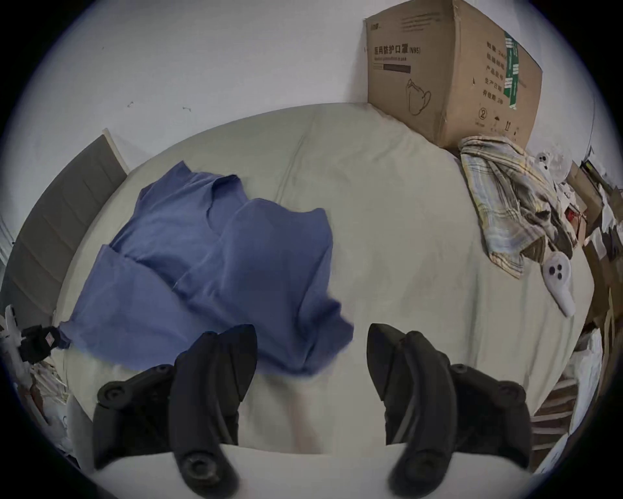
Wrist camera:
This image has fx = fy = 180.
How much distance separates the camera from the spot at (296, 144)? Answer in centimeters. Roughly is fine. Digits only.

40

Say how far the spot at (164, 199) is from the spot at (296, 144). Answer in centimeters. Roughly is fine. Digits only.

33

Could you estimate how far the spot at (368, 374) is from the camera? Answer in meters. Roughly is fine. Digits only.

0.13

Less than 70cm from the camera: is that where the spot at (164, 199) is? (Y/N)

Y

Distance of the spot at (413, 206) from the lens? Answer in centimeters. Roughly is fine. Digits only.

24

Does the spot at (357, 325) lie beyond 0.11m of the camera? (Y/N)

Y

